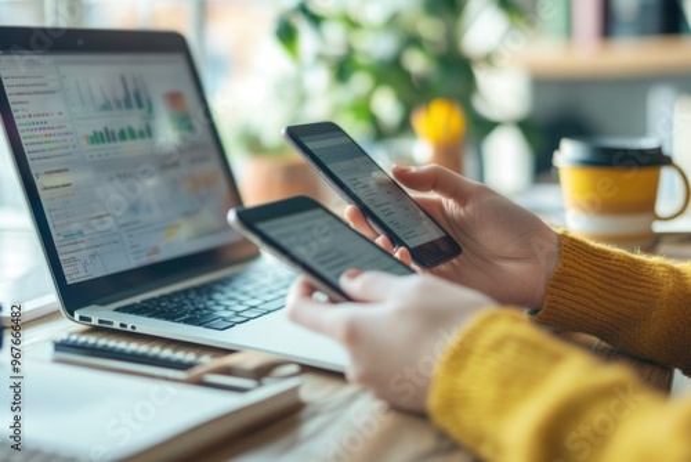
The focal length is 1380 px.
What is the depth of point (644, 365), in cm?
90.3
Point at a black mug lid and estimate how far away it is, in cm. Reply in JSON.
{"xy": [610, 152], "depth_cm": 116.0}
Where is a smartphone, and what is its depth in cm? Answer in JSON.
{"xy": [313, 242], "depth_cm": 83.0}
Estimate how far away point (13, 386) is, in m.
0.809
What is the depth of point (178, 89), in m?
1.128
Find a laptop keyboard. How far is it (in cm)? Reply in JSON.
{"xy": [219, 300], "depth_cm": 97.6}
